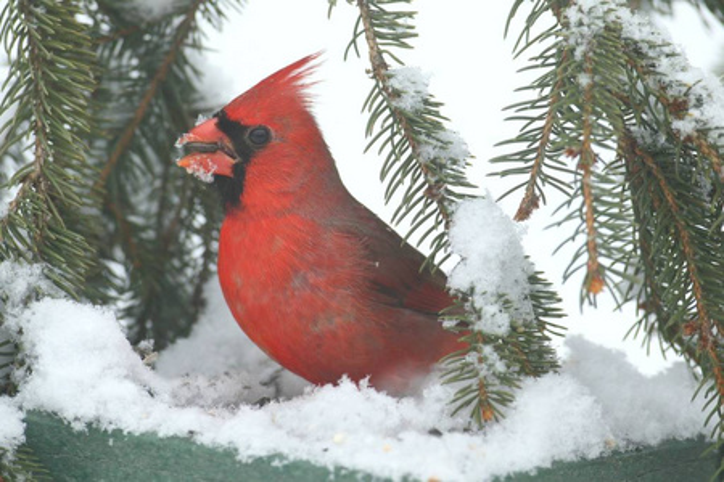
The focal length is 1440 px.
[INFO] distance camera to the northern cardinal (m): 0.532
